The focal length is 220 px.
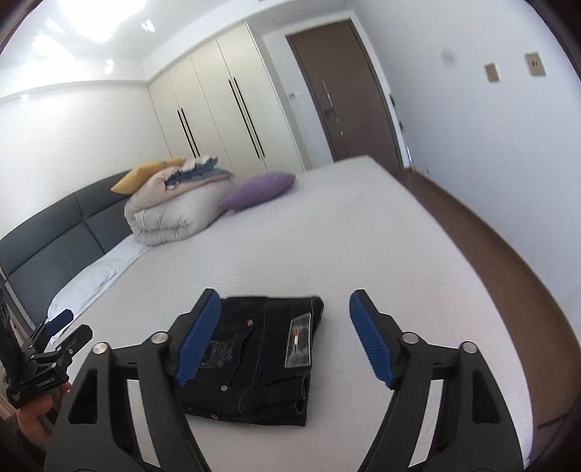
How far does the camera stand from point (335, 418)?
0.223 meters

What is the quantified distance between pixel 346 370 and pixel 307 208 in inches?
28.77

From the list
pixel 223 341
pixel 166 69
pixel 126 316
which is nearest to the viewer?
pixel 223 341

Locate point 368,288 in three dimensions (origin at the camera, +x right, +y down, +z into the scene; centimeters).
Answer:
(15.5, 10.4, 42.2)

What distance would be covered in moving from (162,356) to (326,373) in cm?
29.2

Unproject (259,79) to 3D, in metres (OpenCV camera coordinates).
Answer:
(-0.342, -1.722, 2.043)

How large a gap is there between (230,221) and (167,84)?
7.776 ft

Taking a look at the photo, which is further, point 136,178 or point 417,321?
point 136,178

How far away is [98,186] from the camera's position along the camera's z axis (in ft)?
4.732

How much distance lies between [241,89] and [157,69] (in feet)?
4.131

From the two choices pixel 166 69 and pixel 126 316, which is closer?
pixel 126 316

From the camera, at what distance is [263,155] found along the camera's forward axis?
94.57 inches

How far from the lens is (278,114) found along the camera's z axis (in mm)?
2205

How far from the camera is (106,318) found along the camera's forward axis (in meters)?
0.635

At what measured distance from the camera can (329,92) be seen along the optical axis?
2365 mm

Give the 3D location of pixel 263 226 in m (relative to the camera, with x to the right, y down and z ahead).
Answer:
(-0.112, -0.041, 0.935)

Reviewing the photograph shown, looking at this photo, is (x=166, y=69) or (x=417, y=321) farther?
(x=166, y=69)

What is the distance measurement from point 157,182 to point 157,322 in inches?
36.46

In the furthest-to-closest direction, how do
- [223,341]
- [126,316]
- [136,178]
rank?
[136,178]
[126,316]
[223,341]

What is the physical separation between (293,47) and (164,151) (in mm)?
2089

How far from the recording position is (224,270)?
2.245ft

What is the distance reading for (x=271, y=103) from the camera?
2.157m

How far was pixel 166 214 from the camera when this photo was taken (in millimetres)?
1215
